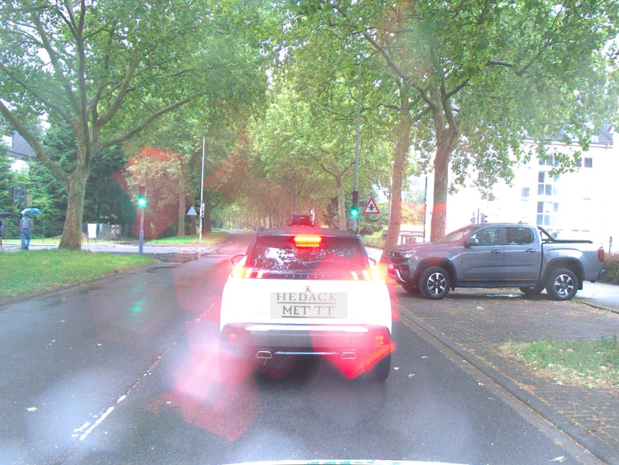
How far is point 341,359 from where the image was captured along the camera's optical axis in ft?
19.5

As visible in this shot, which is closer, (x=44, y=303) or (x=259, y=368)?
(x=259, y=368)

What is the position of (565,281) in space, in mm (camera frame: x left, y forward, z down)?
(-6266, 15227, 1152)

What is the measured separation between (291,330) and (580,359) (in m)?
3.59

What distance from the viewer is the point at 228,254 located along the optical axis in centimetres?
594

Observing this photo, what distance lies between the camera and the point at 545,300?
596 inches

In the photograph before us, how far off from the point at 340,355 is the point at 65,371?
2.96 metres

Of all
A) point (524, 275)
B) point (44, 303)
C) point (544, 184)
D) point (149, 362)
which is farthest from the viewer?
point (544, 184)

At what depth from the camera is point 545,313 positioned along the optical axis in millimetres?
12543

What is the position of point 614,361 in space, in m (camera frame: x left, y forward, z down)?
(-3.51, 7.14, 1.42)

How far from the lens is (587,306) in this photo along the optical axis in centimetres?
1381

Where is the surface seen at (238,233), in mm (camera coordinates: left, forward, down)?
(681, 5979, 7)

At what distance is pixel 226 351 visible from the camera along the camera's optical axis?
5910mm

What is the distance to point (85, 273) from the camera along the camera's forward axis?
58.4 feet

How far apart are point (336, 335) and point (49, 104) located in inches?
1057

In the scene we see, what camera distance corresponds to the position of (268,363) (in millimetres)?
5935

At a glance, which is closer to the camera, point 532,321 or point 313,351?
point 313,351

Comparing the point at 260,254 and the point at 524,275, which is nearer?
the point at 260,254

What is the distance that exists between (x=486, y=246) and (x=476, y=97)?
369 cm

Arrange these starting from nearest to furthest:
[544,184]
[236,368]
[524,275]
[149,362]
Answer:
[236,368] → [149,362] → [524,275] → [544,184]

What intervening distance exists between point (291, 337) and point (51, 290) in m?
10.1

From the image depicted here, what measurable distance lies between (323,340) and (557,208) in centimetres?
5434

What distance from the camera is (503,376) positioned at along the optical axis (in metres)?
6.63
